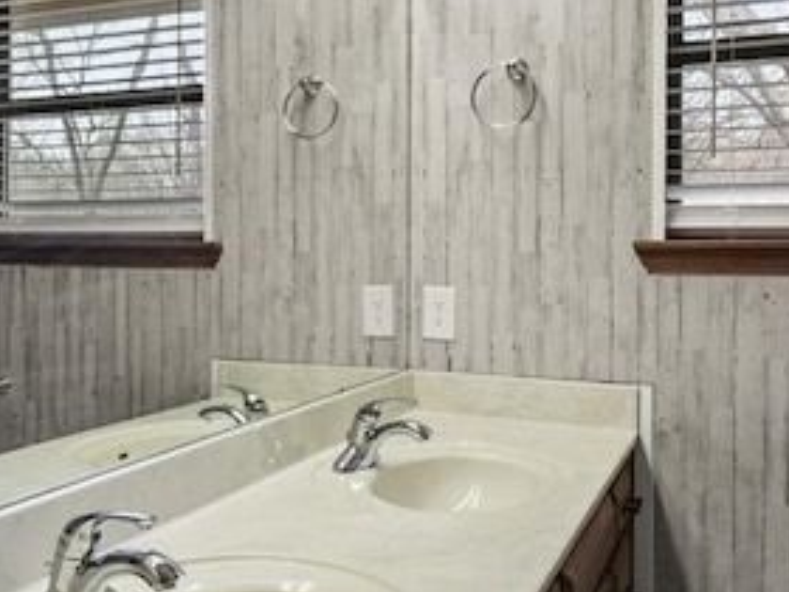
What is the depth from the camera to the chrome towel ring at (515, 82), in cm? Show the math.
Edge pixels: (467, 94), (541, 94)
Actual size across the view ≈ 17.7 cm
Size in the image = 541 − 467 = 74 px
Focal length ≈ 970 px
Distance from the camera = focal length × actual size / size in the image = 970 × 17.7 / 74 = 232.0 cm
